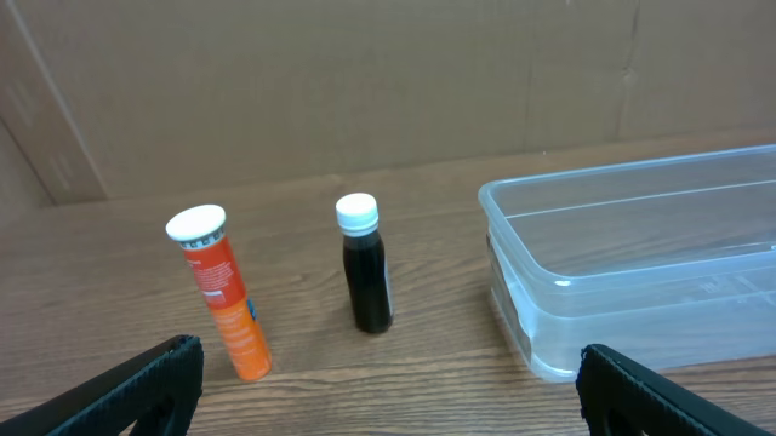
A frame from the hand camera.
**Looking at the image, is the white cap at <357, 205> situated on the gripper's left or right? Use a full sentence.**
Horizontally, the white cap at <357, 205> is offset from the gripper to the left.

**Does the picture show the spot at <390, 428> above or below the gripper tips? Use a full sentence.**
The spot at <390, 428> appears below the gripper tips in the picture.

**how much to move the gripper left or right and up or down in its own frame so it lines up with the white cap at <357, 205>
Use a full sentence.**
To center the white cap at <357, 205> on the tool axis, the gripper moves 2.3 cm left and 4.2 cm down.

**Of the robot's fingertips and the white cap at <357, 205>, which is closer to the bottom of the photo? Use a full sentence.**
The robot's fingertips are closer to the bottom edge than the white cap at <357, 205>.

